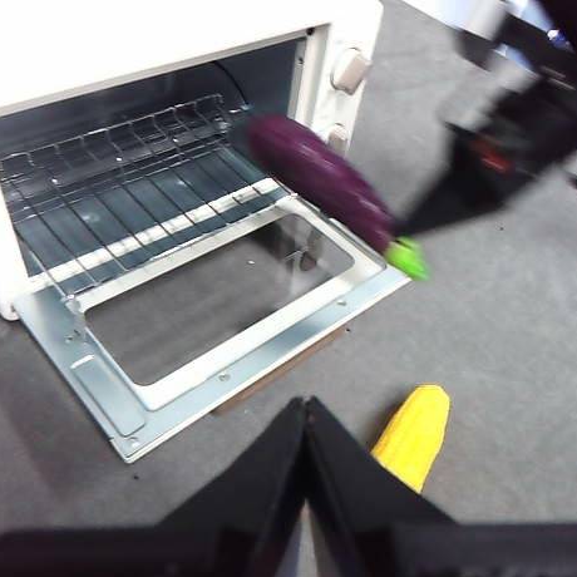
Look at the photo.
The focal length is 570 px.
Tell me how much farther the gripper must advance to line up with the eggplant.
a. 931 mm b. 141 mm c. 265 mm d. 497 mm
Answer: c
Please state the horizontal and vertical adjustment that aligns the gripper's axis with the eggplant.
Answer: 9 mm right, 14 mm up
